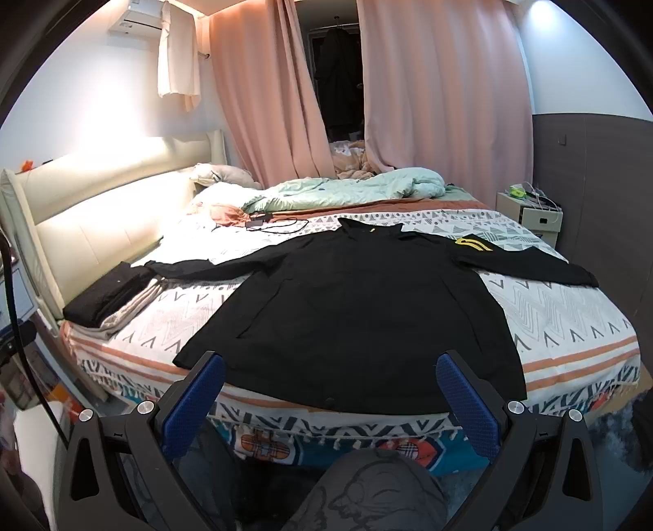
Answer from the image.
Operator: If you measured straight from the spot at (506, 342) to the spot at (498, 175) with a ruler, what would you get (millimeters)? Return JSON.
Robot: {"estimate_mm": 1688}
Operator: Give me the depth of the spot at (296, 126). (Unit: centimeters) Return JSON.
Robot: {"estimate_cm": 148.7}
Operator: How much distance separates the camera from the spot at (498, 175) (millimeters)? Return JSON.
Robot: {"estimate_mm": 1410}
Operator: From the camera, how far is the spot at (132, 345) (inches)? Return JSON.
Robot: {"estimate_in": 15.7}
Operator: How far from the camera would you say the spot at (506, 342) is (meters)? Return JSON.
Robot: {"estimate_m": 0.313}
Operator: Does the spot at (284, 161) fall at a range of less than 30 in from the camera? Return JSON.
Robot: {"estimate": false}
